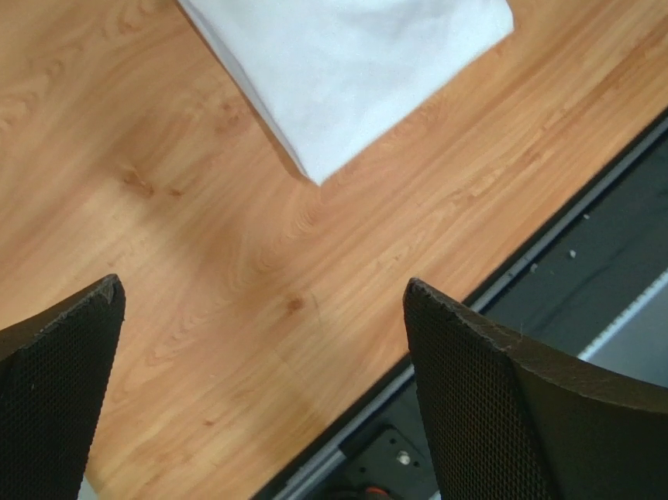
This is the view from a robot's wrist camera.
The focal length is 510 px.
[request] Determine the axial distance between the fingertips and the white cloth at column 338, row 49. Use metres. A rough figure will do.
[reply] 0.28 metres forward.
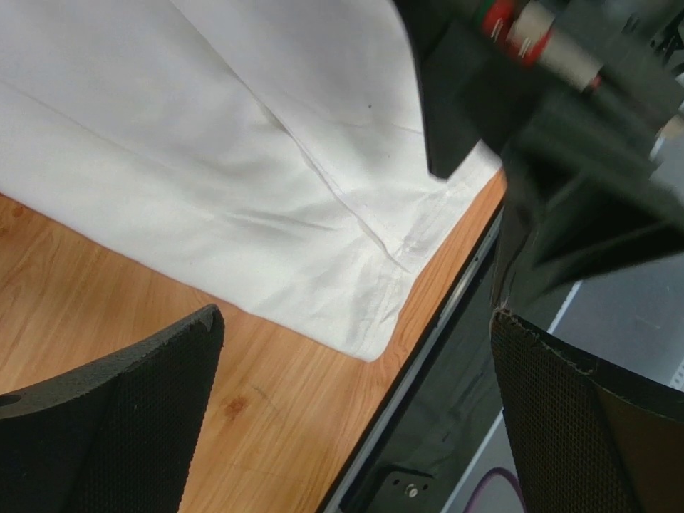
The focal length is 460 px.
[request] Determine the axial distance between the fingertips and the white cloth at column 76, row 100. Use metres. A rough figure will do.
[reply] 0.11 metres forward.
